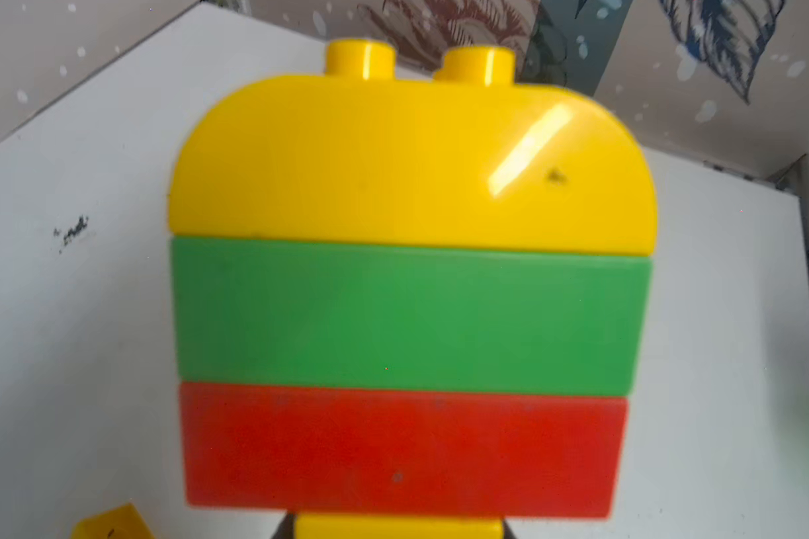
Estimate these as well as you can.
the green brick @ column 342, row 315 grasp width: 0.8in
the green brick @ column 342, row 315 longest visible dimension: 2.6in
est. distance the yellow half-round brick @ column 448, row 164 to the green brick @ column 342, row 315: 1.0in
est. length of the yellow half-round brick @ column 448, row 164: 2.4in
